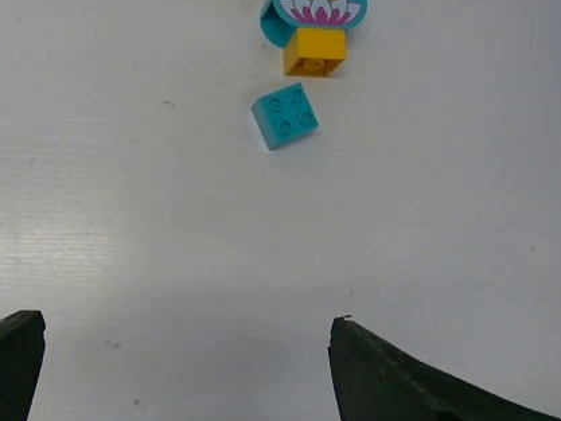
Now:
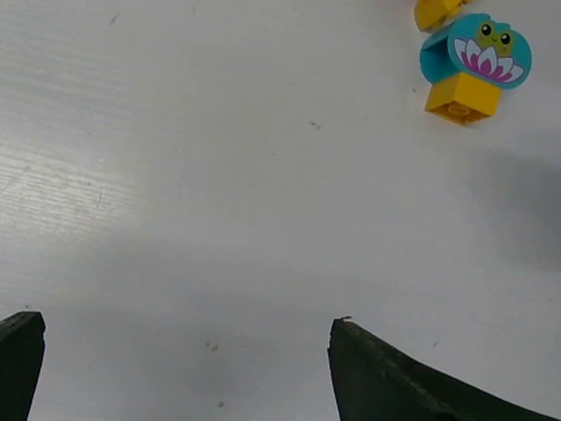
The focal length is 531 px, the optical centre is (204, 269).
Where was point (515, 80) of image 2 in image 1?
[356, 17]
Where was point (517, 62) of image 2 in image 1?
[351, 0]
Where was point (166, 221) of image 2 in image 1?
[37, 230]
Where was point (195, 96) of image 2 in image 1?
[40, 103]
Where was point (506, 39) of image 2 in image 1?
out of view
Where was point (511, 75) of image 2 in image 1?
[350, 14]
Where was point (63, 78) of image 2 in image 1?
out of view
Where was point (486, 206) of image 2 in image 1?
[367, 146]
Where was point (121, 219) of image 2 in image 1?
out of view
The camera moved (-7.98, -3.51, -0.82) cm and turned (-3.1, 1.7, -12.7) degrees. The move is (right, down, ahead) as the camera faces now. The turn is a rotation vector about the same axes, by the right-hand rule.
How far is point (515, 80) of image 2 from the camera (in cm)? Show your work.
In image 1: (356, 17)
Lens distortion: small
Without the rotation = (356, 17) rotated by (3.1, -1.7, 12.7) degrees = (398, 23)
Parallax in x = 398 − 515 = -117 px
Pixels from centre = 398 − 204 = 194 px
Depth = (focal length × move right − pixels from centre × move ahead) ÷ parallax = (531 × (-7.98) − 194 × (-0.82)) ÷ (-117) = (-4237.38 − (-159.08)) ÷ (-117) = -4078.3 ÷ (-117) = 34.9 cm
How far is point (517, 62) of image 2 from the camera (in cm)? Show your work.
In image 1: (351, 0)
Lens distortion: small
Without the rotation = (351, 0) rotated by (3.1, -1.7, 12.7) degrees = (398, 4)
Parallax in x = 398 − 517 = -119 px
Pixels from centre = 398 − 204 = 194 px
Depth = (focal length × move right − pixels from centre × move ahead) ÷ parallax = (531 × (-7.98) − 194 × (-0.82)) ÷ (-119) = (-4237.38 − (-159.08)) ÷ (-119) = -4078.3 ÷ (-119) = 34.3 cm
